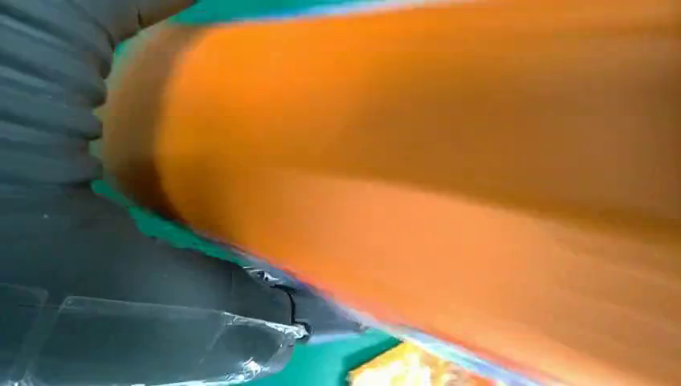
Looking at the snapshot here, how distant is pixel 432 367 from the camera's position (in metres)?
0.384

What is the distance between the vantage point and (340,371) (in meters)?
0.341
